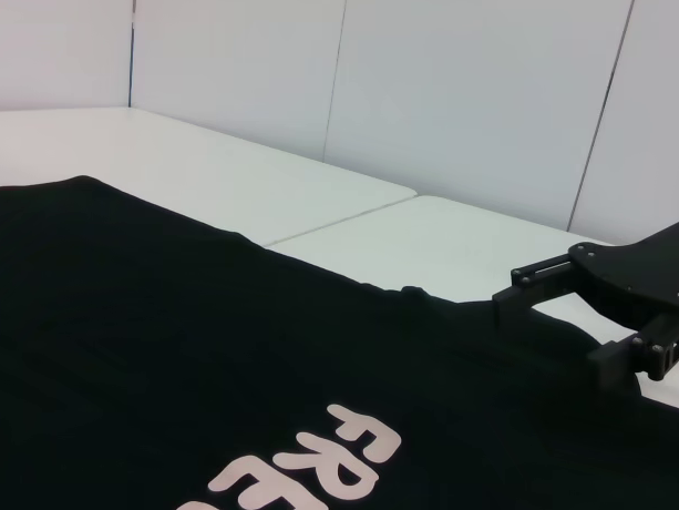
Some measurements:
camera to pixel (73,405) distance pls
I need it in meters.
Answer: 0.347
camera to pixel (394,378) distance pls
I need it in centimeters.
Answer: 41.1
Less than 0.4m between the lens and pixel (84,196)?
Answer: no
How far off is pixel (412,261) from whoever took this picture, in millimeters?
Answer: 639
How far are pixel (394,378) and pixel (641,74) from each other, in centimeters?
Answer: 53.7
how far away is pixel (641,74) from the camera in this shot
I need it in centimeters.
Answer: 75.9
